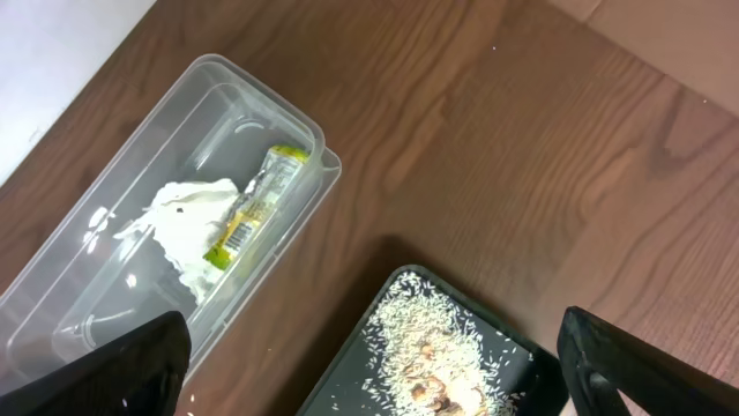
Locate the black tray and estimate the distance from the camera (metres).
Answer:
(359, 358), 0.369 metres

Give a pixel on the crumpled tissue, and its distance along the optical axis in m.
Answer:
(174,225), 0.359 m

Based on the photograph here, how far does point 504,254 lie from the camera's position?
38.2cm

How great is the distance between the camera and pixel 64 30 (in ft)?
1.183

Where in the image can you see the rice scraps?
[433, 348]

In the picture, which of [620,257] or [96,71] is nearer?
[620,257]

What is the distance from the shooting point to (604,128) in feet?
1.296

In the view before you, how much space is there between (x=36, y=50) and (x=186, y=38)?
5.36 inches

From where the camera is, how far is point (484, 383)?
1.188ft

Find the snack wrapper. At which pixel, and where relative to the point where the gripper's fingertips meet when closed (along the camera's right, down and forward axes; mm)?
[256, 197], offset (-105, -44, 268)

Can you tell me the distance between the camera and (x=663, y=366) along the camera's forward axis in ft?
0.212

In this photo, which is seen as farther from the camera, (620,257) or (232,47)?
(232,47)

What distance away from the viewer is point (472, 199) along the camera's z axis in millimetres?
390

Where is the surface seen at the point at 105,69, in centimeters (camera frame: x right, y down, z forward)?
(-29.6, -15.5, 42.2)

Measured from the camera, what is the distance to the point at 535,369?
1.188ft

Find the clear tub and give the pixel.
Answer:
(69, 312)

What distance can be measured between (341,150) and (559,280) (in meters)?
0.260

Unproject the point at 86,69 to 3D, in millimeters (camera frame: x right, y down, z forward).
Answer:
(-308, -150, 408)

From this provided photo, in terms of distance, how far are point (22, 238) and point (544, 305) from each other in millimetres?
554

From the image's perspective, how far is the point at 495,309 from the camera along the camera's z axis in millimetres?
375

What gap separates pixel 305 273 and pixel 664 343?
0.363 metres
